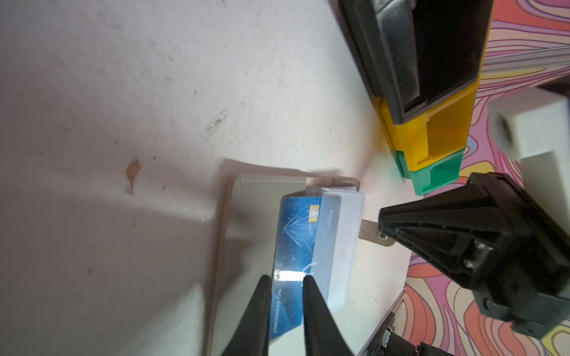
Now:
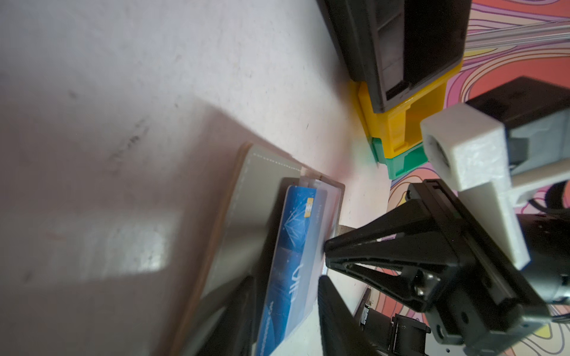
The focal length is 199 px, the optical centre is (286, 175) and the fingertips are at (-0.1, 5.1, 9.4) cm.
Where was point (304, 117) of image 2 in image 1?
[328, 122]
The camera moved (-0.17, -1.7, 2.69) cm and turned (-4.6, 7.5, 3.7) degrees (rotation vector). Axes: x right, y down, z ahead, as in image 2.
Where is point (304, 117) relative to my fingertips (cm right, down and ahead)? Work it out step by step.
Match in image 1: (328, 122)
Lens distortion: small, but non-square pixels can throw off triangulation
Estimated depth ~ 11.5 cm
Right of the camera ~ 1.0 cm
Down from the camera ~ -3.1 cm
From the fingertips = (right, down, depth) - fingertips = (1.0, -3.1, 11.5) - (-0.1, 5.1, 9.4) = (1.1, -8.2, 2.1) cm
Between the fingers? no
